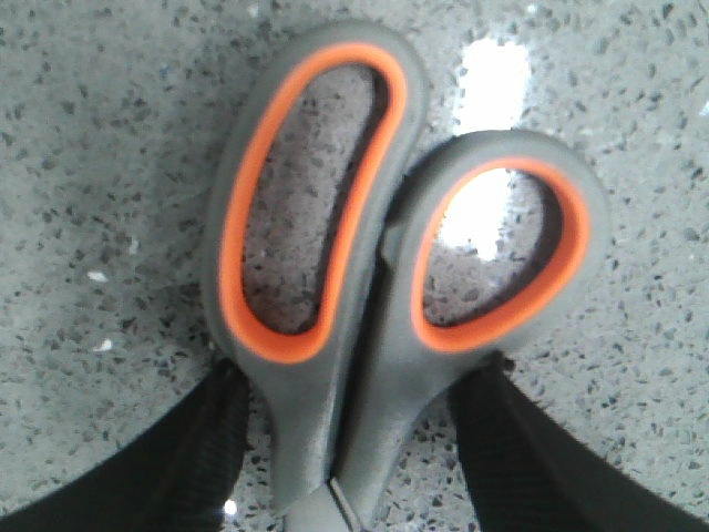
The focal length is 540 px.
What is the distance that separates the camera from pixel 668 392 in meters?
0.129

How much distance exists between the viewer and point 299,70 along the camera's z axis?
0.335 ft

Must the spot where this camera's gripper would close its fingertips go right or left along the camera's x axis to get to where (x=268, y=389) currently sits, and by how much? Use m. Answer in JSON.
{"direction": "left", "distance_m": 0.018}

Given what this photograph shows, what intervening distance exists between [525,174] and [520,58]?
24 mm

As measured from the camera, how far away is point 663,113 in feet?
0.383

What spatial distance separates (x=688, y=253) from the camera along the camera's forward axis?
123mm

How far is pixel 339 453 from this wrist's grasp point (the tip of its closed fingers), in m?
0.016

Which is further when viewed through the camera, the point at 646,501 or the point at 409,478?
the point at 409,478

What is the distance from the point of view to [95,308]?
4.88 inches

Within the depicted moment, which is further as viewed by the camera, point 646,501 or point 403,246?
point 403,246

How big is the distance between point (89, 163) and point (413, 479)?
0.104 m

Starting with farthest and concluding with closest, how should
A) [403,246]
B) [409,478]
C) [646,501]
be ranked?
[409,478] > [403,246] > [646,501]

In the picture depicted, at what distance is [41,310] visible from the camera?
0.124 m

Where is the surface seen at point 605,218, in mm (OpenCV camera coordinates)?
(50, -5, 110)

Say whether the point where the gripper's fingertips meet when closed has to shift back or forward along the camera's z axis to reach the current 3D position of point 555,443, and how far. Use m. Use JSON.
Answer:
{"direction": "back", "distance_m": 0.034}

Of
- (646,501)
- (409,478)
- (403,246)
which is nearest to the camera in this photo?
(646,501)

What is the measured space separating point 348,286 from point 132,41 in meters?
0.067

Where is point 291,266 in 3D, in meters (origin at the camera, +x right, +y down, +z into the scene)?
(-0.014, 0.005, 0.123)

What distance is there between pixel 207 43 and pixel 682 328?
0.122m

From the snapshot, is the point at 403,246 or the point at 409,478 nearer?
the point at 403,246

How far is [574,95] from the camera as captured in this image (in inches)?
4.56

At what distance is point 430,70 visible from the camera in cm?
11.5

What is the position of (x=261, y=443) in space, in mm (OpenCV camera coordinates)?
(-22, 48, 131)

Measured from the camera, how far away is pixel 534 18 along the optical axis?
11.3cm

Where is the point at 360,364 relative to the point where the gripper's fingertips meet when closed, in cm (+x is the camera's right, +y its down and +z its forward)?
(0.2, -0.7, 0.2)

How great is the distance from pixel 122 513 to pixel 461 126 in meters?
0.092

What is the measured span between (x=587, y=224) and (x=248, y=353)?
0.074 metres
